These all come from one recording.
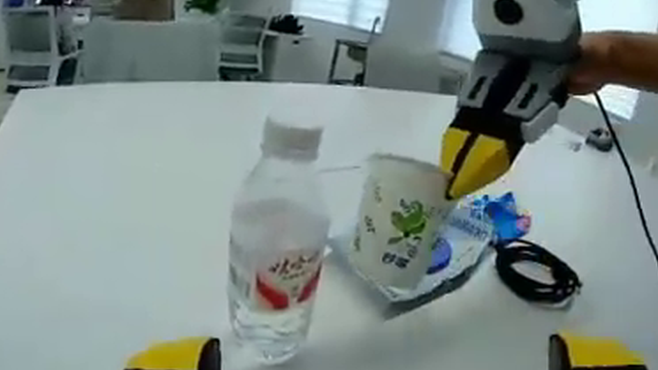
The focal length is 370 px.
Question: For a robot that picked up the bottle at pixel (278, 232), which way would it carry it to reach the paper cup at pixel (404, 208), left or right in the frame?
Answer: right

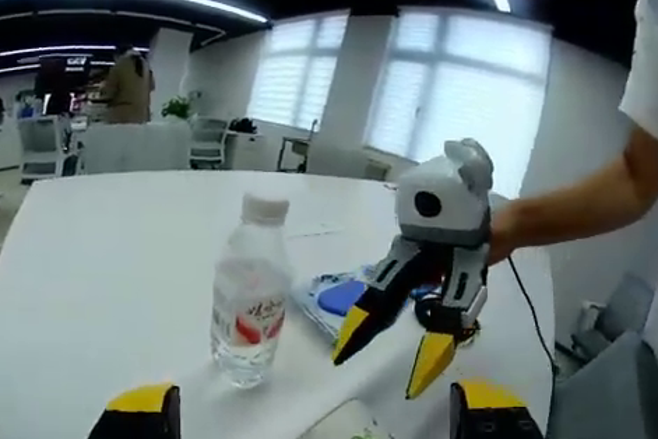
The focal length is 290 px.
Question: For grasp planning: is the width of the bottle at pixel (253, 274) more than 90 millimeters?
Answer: No.

